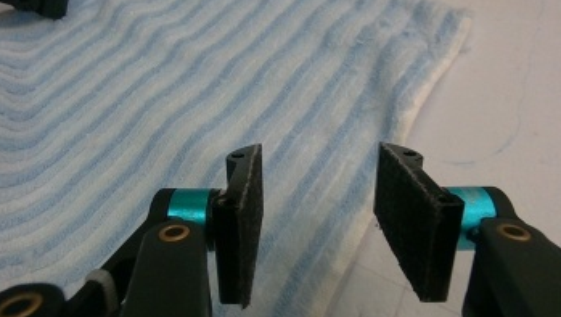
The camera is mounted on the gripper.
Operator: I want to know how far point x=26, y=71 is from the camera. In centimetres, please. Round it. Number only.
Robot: 21
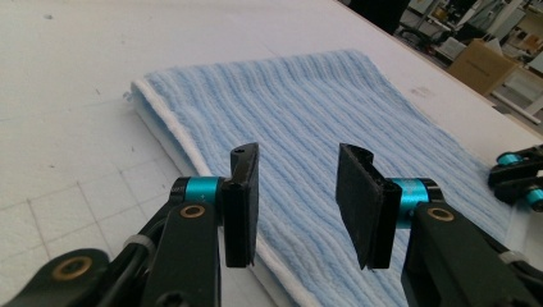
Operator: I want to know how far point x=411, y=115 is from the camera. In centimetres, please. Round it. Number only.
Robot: 31
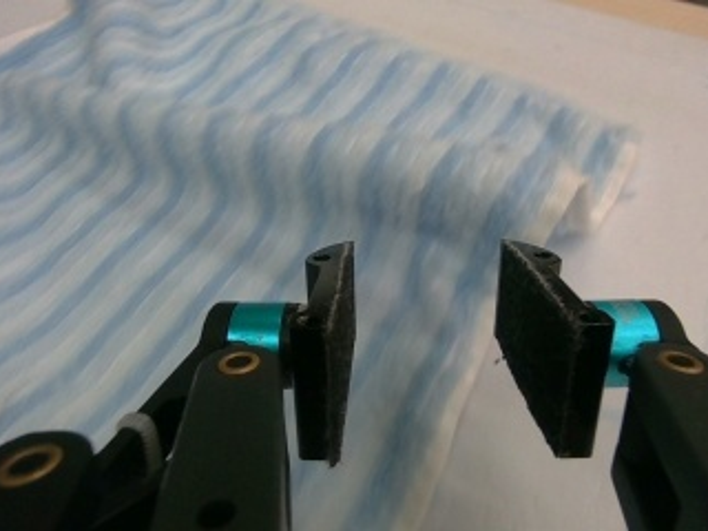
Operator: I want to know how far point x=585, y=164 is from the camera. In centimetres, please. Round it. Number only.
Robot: 18
